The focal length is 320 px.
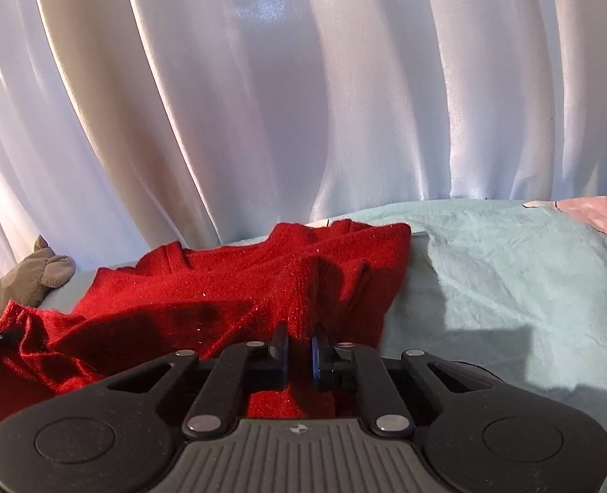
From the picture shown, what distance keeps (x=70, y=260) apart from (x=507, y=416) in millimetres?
823

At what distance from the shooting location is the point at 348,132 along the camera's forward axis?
1.214 ft

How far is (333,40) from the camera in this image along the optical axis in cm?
30.0

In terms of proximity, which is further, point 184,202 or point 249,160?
point 184,202

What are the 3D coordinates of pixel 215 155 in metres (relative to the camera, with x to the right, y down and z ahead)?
(-0.118, -0.122, 0.404)

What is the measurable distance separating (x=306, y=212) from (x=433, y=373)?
39.0 cm

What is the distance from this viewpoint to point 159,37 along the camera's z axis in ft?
0.980

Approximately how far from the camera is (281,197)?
1.458 ft

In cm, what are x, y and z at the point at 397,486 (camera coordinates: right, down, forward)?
(1.5, 3.8, 3.9)

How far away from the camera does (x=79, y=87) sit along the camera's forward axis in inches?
13.25

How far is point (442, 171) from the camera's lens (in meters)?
0.373

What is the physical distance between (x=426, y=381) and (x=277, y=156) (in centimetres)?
37.1

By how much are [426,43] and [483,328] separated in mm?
291

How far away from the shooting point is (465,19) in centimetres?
24.1

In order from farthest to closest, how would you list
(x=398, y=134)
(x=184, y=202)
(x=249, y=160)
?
(x=184, y=202), (x=249, y=160), (x=398, y=134)

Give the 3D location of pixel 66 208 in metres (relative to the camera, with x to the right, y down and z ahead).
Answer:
(-0.478, -0.081, 0.513)

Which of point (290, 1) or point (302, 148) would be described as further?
point (302, 148)

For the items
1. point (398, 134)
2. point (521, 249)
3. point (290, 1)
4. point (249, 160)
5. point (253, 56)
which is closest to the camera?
point (521, 249)

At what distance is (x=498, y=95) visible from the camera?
0.284 m

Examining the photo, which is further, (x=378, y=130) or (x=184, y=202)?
(x=184, y=202)

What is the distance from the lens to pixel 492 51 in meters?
0.254

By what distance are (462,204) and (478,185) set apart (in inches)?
1.66

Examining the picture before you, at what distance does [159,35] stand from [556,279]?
48.4cm
